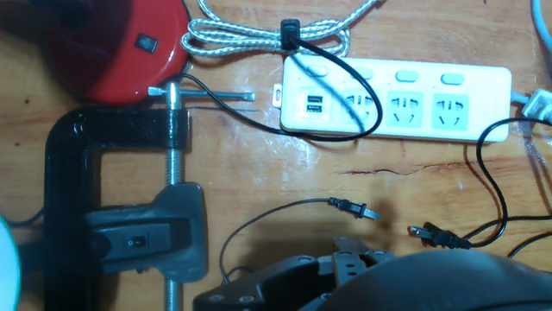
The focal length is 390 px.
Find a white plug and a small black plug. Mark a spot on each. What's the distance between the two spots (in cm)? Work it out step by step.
White plug: at (537, 109), depth ≈ 36.9 cm
Small black plug: at (290, 25), depth ≈ 35.8 cm
Difference in the image plane ≈ 24.6 cm
Depth difference = 36.9 - 35.8 = 1.1 cm
Straight-line distance = √(difference in the image plane² + depth difference²) = √(24.6² + 1.1²) = 24.6 cm
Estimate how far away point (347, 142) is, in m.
0.40
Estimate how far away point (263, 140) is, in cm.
39.6
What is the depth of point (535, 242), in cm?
39.6
